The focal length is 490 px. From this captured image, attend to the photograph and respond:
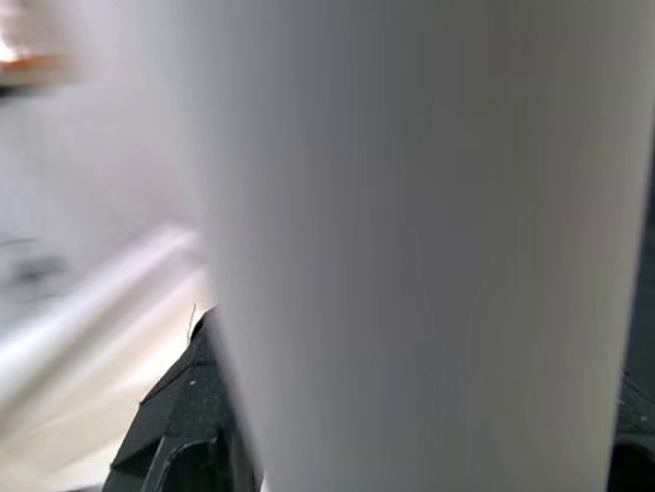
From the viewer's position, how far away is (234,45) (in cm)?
4.7

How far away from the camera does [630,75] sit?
0.045m

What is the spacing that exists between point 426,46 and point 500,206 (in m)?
0.017

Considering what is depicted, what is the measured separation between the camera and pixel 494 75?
0.042 metres

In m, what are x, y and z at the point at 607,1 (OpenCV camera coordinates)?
(0.025, -0.021, 0.042)

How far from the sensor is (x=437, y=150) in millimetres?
45

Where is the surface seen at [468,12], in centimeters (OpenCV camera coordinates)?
(1.2, -2.0, 4.1)

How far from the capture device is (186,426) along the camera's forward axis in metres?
0.063

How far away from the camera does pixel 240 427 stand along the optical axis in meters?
0.066

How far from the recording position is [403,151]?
46 mm

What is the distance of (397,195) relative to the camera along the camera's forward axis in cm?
4.8

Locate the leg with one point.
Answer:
[430, 233]

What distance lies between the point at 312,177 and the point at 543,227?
2.4cm

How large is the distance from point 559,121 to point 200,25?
3.6cm

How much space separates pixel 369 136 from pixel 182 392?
0.045m
